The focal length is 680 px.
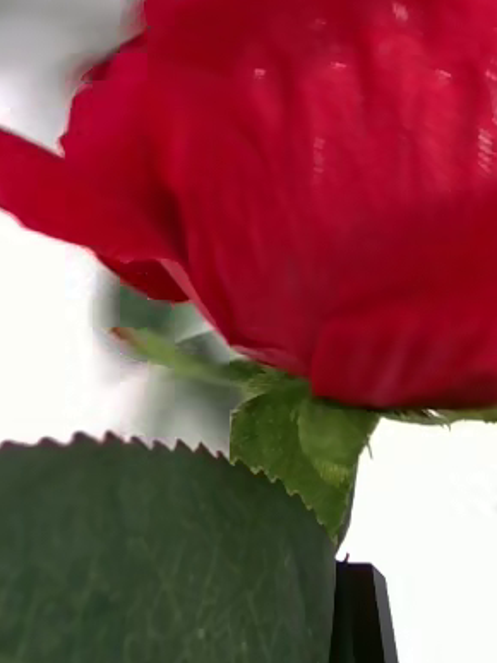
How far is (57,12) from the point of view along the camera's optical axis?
22.6 cm

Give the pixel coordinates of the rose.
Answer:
(434, 93)

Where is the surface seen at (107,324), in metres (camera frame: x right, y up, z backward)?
(-0.048, 0.003, -0.236)

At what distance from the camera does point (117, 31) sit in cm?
23.6

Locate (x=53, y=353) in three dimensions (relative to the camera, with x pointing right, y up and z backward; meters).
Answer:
(-0.063, -0.007, -0.228)

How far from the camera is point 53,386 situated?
0.749 feet

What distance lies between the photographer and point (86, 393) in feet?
0.765

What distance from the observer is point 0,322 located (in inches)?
8.67

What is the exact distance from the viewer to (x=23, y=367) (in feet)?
0.734

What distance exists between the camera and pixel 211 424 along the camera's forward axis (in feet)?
0.831

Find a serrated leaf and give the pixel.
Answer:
(91, 605)

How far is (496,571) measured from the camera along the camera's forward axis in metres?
0.325
